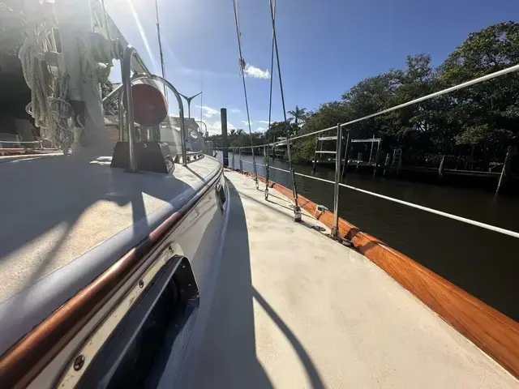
the coiled white rope at 56,88–the stainless steel post at 129,104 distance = 2.9 feet.
distance from camera to the coiled white rope at 56,88 = 6.9 feet.
the stainless steel handrail at 129,104 z distance from camera = 5.4 feet.
closest to lens, the surface at 81,46 or the surface at 246,324 = The surface at 246,324.
camera range to the stainless steel post at 129,104 = 5.4 feet.
depth reading for the surface at 153,164 = 6.1 feet.
measured depth of the surface at 306,313 = 4.9 feet.
